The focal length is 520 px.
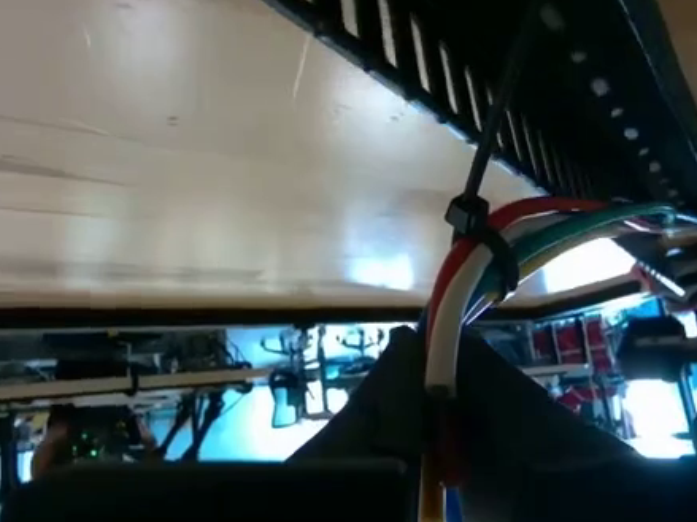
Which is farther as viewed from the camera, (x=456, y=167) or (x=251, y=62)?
(x=456, y=167)

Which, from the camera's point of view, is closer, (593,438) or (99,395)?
(593,438)

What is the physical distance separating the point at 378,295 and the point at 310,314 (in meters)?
0.095

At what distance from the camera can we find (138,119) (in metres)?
0.188

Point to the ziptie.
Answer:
(465, 218)

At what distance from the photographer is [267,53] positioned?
15.6 centimetres

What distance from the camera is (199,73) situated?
0.539 ft

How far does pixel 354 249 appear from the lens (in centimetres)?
38.1

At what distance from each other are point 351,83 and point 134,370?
266.9cm

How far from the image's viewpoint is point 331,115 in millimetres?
192

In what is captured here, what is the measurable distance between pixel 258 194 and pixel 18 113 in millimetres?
105

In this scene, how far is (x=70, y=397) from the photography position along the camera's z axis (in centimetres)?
237.8

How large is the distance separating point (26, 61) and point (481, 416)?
0.522ft

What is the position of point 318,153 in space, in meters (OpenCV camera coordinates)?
(-0.012, -0.046, 0.222)

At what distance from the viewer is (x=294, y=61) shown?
16.0 centimetres

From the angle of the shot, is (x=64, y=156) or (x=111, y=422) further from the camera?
(x=111, y=422)

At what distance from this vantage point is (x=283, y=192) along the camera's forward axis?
0.264 metres

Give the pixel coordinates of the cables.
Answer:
(478, 278)

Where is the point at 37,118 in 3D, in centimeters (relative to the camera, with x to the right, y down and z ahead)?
(-10.5, -4.8, 18.4)
